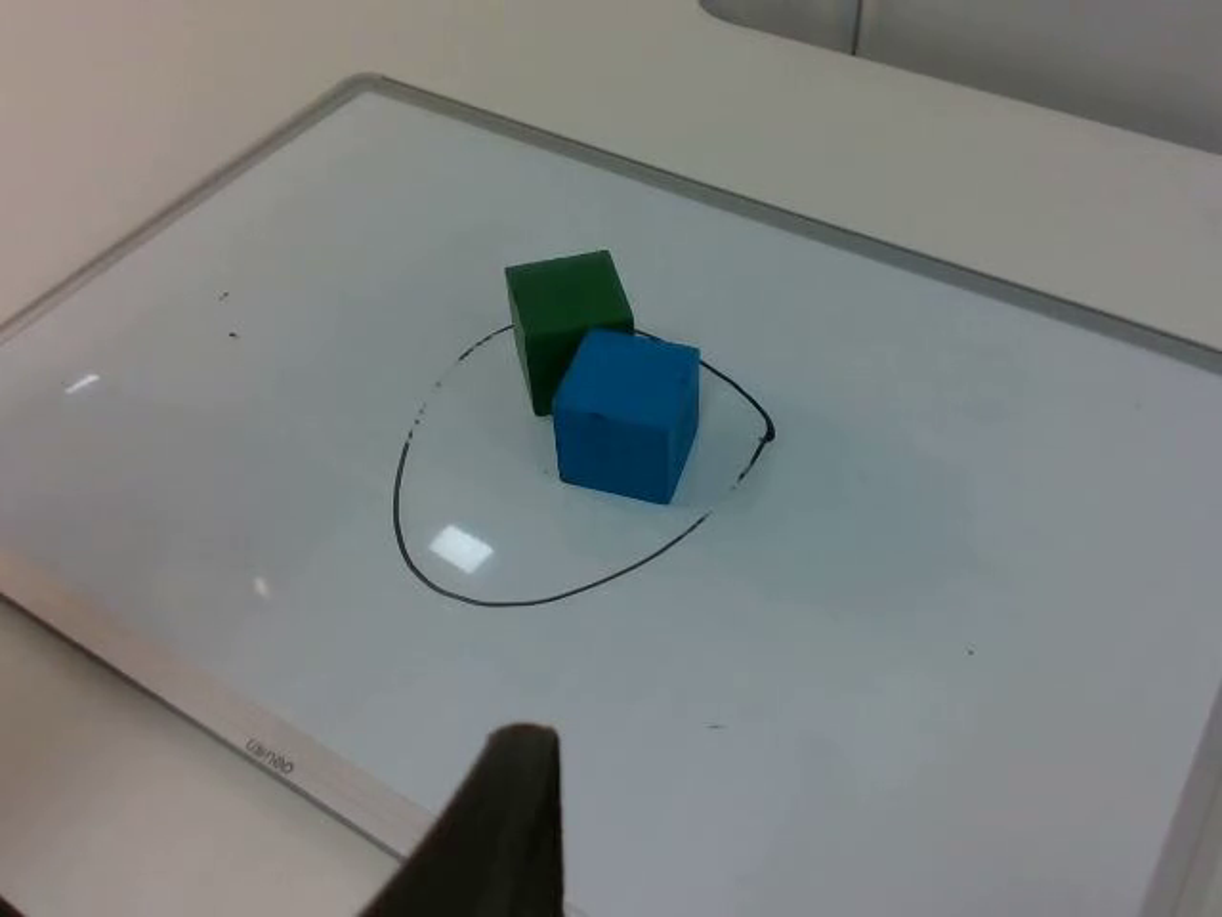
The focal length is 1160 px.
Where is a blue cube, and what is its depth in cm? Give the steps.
Pixel: (625, 409)
Endpoints: (609, 491), (641, 339)
Apparent size = sqrt((641 - 609)**2 + (491 - 339)**2) = 155 px
True size ~ 6.5 cm
Depth = focal length * true size / apparent size = 1160 * 6.5 / 155 = 48.6 cm
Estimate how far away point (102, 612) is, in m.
0.480
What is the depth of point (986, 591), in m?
0.458
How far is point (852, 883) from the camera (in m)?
0.385
